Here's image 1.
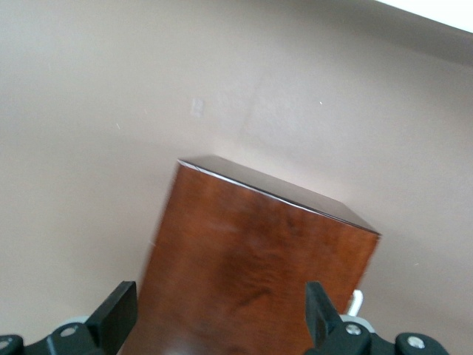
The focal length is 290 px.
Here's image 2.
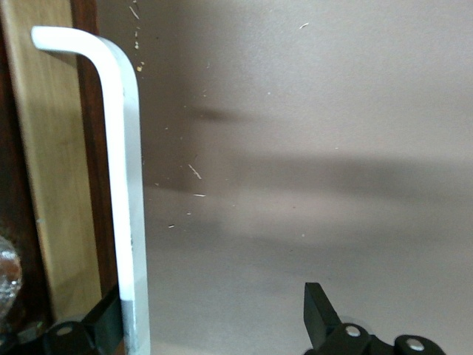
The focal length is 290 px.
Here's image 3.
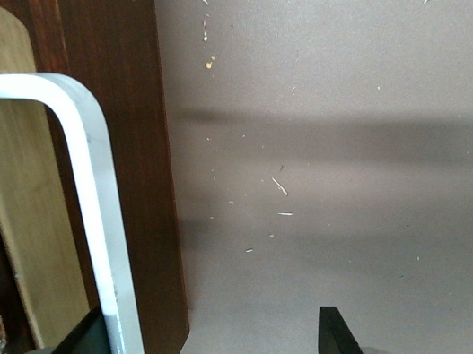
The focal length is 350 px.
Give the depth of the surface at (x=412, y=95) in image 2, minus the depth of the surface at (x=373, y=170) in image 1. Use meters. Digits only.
-0.312

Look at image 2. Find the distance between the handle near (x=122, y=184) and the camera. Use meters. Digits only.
0.114

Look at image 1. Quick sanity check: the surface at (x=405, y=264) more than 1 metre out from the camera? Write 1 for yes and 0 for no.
0

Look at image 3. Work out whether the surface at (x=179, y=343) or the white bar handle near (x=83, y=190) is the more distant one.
surface at (x=179, y=343)

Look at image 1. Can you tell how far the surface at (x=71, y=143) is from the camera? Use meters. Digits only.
0.586

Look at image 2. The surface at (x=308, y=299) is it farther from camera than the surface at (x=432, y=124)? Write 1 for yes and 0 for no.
0

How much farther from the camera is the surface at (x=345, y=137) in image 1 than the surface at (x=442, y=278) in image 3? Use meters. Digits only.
0.270

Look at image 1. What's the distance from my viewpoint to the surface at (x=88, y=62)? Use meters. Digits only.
0.563

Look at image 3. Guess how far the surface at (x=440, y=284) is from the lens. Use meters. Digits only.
0.258

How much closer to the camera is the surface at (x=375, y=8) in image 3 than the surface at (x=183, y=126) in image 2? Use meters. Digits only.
0.047

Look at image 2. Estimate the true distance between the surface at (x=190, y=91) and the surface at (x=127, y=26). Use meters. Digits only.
0.077

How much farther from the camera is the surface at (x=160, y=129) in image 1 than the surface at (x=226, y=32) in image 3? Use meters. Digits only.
0.323

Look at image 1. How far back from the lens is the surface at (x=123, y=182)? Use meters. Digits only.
0.583

